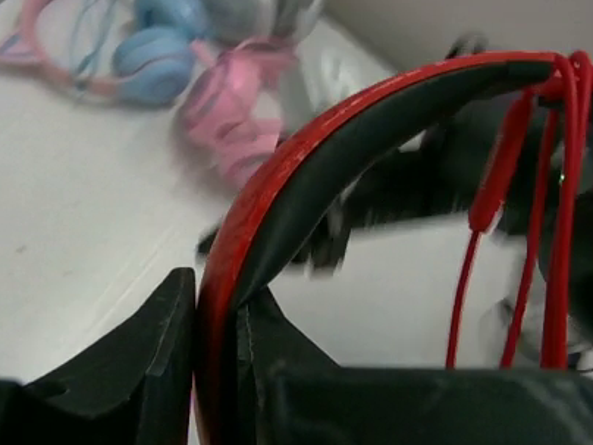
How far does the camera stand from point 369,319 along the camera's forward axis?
2.144 ft

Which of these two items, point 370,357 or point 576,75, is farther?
point 370,357

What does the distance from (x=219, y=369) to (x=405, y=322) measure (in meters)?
0.58

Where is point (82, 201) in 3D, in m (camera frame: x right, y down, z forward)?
(-0.214, -0.021, 0.556)

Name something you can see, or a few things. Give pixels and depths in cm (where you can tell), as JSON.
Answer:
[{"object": "black-and-red headband", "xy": [257, 219], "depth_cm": 12.5}, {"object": "red cable", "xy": [570, 184]}]

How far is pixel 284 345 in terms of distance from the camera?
9.4 centimetres

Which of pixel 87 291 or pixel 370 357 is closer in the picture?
pixel 87 291

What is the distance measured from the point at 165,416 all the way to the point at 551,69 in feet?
0.43

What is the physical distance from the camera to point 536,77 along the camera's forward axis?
6.15 inches

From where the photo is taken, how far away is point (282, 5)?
68.6cm

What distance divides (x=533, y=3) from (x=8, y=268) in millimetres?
664

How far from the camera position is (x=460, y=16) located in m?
0.77

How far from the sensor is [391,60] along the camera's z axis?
2.822ft

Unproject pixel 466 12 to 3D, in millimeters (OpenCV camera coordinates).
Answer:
(218, -272, 764)

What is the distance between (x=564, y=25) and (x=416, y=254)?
1.071 feet

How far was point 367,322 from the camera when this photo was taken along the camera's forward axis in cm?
65.0

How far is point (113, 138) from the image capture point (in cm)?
60.0

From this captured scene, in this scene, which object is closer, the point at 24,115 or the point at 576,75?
the point at 576,75
